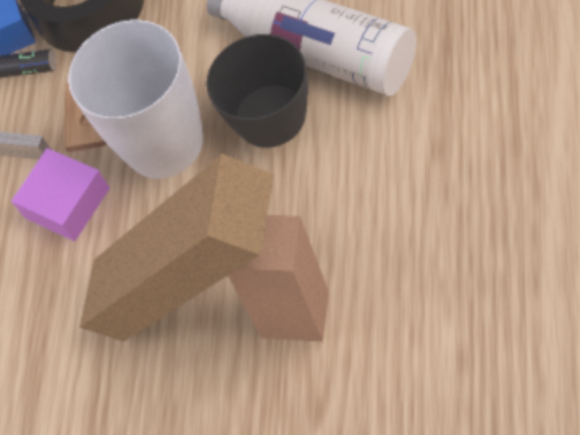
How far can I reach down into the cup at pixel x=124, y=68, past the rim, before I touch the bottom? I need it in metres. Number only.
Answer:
0.109
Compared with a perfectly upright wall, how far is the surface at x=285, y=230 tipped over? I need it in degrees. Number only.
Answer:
90
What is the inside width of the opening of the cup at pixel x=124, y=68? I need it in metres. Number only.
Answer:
0.092
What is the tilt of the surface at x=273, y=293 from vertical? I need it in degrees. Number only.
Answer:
0
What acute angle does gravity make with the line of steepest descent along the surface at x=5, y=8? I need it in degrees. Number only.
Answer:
90
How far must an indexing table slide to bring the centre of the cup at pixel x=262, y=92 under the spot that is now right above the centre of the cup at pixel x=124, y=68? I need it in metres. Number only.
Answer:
0.097
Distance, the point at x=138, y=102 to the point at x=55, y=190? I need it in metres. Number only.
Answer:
0.110
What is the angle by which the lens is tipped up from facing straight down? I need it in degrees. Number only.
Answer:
30
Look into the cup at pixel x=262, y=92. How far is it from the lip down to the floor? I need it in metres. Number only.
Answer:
0.060
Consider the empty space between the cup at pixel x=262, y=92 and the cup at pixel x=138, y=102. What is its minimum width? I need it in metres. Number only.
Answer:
0.010
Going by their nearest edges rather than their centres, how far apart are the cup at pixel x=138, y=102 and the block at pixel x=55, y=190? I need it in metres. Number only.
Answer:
0.021
